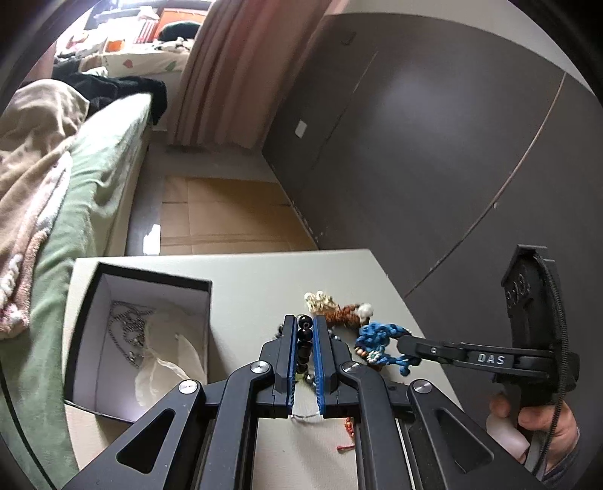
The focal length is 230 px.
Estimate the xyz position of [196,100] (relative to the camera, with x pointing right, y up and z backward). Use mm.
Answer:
(-610, 927, -982)

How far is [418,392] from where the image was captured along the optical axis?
0.203 ft

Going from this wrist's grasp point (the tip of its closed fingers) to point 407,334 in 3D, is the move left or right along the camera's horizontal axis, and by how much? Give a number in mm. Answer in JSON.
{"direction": "right", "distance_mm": 104}

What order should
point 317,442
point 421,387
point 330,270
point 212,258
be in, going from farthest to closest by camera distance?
point 330,270
point 212,258
point 317,442
point 421,387

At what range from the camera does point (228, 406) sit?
2.26 inches

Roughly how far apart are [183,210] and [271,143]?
85.4 centimetres

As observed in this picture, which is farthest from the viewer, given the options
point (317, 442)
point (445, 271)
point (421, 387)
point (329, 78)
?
point (329, 78)

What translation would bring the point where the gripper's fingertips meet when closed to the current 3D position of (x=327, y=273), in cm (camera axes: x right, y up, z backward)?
(3.3, 1.9, -18.8)

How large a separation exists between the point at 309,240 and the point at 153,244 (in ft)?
2.28

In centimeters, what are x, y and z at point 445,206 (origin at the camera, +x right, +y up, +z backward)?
(41.4, 16.1, -57.0)

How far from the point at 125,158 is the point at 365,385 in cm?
74.6

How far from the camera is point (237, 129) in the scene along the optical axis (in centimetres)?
131.0

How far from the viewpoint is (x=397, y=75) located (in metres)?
0.61

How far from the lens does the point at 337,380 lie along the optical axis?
7.7 centimetres

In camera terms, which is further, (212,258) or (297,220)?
(297,220)

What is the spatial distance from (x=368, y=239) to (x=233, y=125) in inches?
45.47

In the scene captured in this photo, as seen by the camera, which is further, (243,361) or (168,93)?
(168,93)

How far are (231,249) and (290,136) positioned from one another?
81.4 cm

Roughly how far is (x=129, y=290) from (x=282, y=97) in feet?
5.00

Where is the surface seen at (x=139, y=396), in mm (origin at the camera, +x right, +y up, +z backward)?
(-123, -101, -119)

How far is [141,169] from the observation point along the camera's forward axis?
3.135ft

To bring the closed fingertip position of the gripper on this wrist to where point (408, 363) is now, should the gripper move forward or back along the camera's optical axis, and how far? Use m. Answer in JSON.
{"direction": "forward", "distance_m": 0.055}

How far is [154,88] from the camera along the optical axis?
654 mm

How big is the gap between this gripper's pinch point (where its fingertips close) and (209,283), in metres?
0.08

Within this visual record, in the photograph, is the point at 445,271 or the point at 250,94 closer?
the point at 445,271

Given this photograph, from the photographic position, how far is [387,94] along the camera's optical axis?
0.67 meters

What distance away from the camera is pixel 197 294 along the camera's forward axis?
0.17 meters
